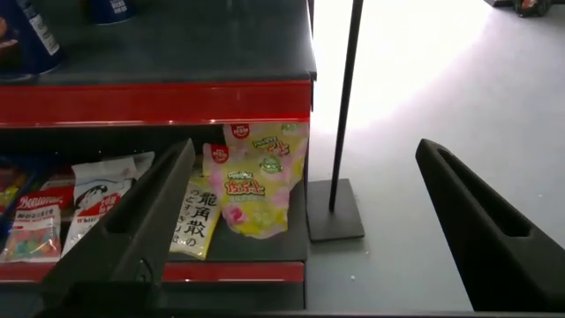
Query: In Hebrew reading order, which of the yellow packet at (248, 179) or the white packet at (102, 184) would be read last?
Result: the white packet
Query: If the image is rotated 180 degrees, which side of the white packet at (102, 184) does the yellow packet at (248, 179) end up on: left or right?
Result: left
